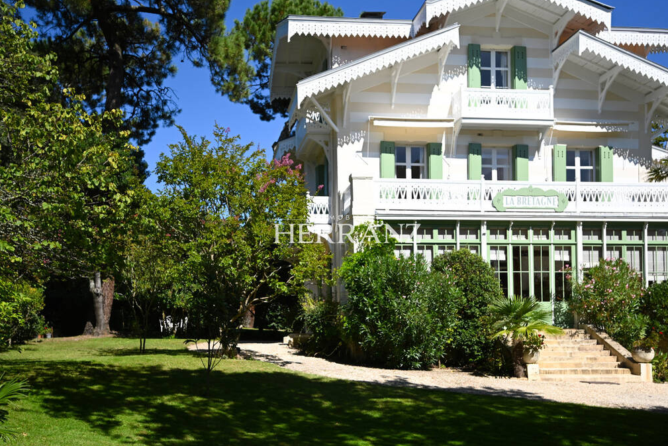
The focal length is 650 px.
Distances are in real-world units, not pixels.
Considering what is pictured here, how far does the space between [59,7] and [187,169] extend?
14.3 meters

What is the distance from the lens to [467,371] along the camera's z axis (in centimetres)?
1663

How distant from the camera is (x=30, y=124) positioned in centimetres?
1086

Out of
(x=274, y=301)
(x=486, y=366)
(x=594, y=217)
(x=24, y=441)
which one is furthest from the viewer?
(x=274, y=301)

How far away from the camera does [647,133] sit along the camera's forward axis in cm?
2240

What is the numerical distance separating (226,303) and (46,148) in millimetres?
4721

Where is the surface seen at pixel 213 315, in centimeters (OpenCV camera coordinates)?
(-249, 192, 1350)

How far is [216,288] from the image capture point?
1415 centimetres

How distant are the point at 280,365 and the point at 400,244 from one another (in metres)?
5.10

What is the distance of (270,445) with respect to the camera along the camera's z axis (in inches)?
360

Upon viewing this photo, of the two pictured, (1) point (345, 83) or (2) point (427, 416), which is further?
(1) point (345, 83)

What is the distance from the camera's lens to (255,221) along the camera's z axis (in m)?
16.0

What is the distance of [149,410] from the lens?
1110cm

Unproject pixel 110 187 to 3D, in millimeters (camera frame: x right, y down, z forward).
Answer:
(-3644, -571, 10667)

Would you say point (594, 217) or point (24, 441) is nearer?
point (24, 441)

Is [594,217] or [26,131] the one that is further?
[594,217]

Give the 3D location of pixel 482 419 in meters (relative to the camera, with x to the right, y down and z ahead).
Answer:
(2.51, 3.31, 10.90)

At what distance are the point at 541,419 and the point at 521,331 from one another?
491cm

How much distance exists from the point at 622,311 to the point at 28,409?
571 inches

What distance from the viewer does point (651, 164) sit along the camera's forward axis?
876 inches

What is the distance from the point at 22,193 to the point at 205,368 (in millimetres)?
6878

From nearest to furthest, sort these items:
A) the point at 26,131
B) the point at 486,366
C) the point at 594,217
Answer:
the point at 26,131, the point at 486,366, the point at 594,217

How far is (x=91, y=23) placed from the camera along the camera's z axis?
29705mm
